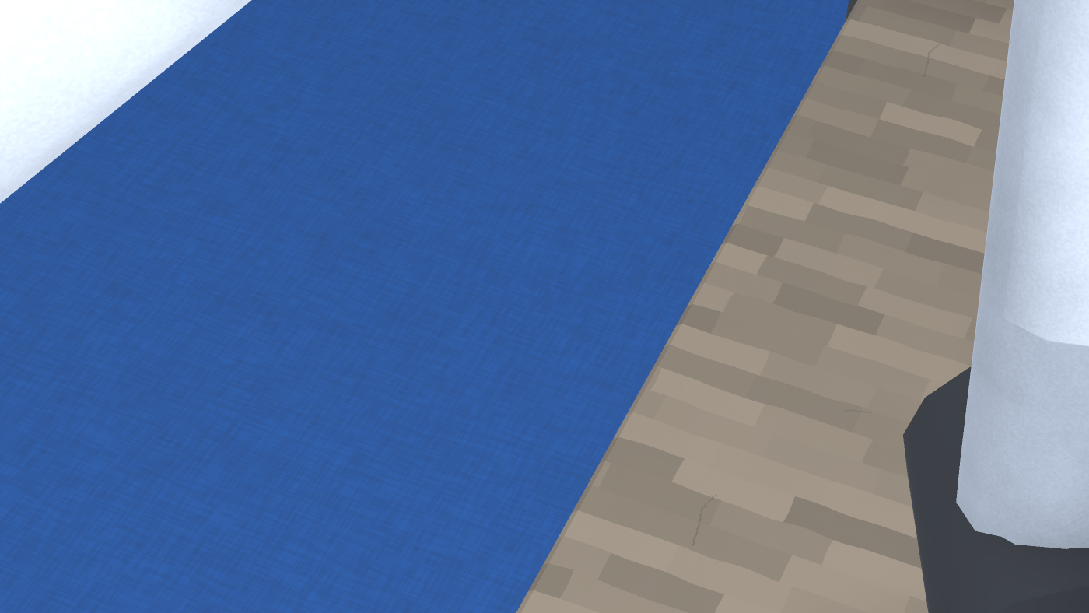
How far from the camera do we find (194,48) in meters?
2.281

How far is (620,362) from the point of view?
1.939 metres

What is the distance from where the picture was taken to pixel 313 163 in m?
2.142

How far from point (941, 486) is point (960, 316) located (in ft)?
0.762

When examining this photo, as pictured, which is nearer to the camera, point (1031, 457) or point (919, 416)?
point (1031, 457)

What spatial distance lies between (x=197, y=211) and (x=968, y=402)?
1716 millimetres

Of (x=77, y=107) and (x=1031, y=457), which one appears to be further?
(x=1031, y=457)

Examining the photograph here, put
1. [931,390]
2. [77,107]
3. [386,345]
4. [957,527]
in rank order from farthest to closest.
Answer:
1. [386,345]
2. [931,390]
3. [957,527]
4. [77,107]

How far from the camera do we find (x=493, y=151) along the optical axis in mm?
2161

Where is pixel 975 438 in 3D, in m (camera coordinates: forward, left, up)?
(0.438, -0.096, -0.029)

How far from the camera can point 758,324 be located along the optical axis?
68.9 centimetres

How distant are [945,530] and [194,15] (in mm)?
269

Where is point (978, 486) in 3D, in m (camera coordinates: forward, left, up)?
(0.444, -0.098, -0.041)

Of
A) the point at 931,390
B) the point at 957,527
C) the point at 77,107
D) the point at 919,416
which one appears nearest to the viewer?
the point at 77,107

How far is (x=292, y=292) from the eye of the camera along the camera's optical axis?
2.001 meters

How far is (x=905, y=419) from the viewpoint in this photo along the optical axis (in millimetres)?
658

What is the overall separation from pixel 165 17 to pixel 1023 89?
0.181 metres

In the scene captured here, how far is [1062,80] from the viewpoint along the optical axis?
35.4cm

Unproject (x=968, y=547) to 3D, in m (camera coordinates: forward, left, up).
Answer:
(0.453, -0.098, -0.055)

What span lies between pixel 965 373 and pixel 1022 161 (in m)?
0.118

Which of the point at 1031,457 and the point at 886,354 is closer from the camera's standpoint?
the point at 1031,457

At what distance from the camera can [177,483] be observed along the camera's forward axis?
1.823 metres

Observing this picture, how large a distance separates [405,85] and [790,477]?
1646mm
